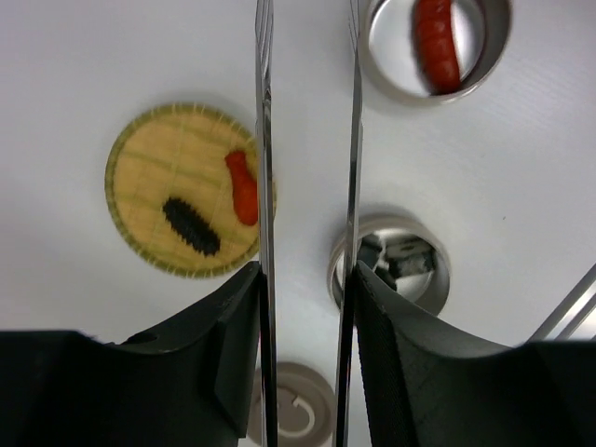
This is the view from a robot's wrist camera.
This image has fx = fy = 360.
The distance between the camera and the round yellow plate located at (130, 177) comes out to 37.5 cm.
Looking through the camera, point (161, 27) is about 34.9 cm away.
The range from the camera to point (54, 47) is 36.4 cm.
The camera sees point (236, 214) at a depth of 35.0 cm.
The distance between the camera and point (53, 54) comes out to 36.6 cm.
The camera sees point (386, 160) at a depth of 35.8 cm.
